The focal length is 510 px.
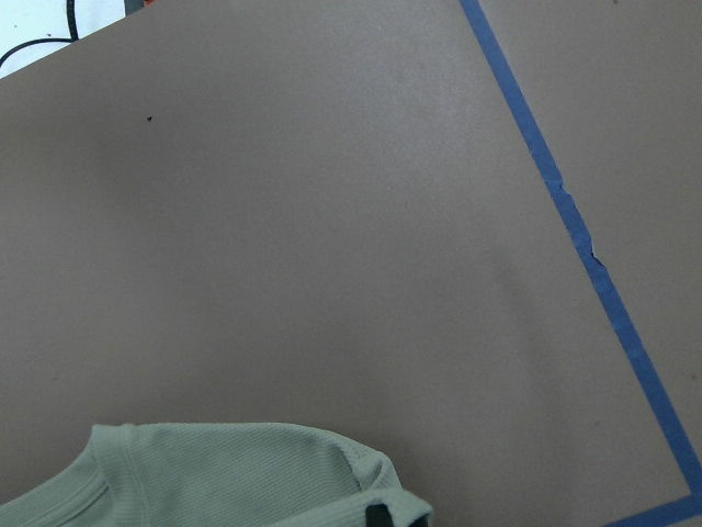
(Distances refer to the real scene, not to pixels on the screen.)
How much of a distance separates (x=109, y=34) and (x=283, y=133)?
0.487 feet

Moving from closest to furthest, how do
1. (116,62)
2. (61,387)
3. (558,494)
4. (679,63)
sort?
(558,494), (679,63), (61,387), (116,62)

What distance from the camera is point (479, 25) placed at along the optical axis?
310 mm

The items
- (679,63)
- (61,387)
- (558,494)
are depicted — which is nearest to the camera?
(558,494)

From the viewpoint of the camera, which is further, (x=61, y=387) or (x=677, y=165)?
(x=61, y=387)

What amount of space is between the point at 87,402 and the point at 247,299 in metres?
0.119

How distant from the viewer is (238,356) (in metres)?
0.303

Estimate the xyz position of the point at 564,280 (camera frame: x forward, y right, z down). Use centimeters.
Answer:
(28.0, 11.7, 1.0)

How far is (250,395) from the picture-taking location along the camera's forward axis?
29.8cm

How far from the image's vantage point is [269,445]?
11.47 inches

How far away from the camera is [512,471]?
0.886 ft

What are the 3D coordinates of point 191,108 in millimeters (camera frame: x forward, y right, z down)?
(331, -105, -100)

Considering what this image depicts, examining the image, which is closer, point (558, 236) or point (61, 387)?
point (558, 236)

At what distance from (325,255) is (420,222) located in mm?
60

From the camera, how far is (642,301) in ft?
0.894

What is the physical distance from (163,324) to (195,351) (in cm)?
2.7

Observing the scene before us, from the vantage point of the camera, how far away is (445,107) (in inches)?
12.03

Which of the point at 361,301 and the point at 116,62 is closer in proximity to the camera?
the point at 361,301

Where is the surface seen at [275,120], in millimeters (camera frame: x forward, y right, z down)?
(321, -48, -90)

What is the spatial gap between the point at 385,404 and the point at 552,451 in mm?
91

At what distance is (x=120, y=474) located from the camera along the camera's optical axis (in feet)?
0.984

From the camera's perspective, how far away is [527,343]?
27.9cm

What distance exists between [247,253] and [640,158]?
0.765ft
